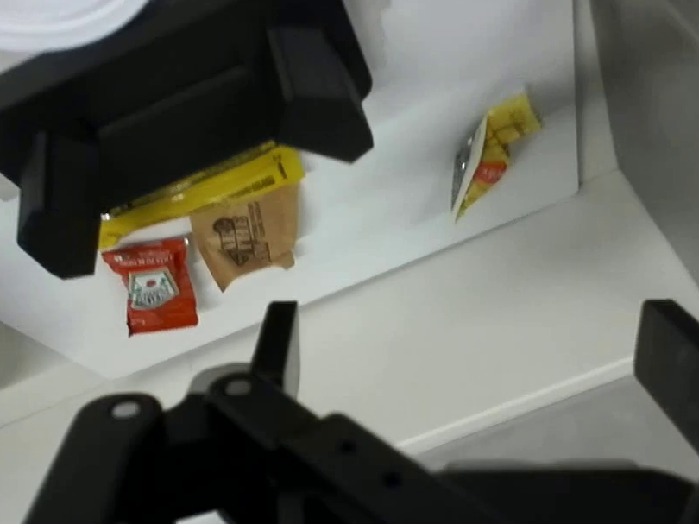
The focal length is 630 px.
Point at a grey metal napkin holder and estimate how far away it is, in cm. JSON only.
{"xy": [686, 99], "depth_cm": 20.7}
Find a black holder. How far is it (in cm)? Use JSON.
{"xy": [177, 91], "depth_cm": 21.9}
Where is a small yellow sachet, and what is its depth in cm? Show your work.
Pixel: (509, 135)
Edge pixels: (453, 197), (528, 99)
Apparent size = sqrt((528 - 453)^2 + (197 - 99)^2) = 123 px
Actual size ≈ 5.7 cm
Distance = focal length * actual size / apparent size = 630 * 5.7 / 123 = 29.2 cm
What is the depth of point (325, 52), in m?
0.208
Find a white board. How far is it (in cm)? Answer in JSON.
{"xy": [435, 31], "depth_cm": 24.3}
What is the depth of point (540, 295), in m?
0.331
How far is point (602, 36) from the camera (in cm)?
26.0
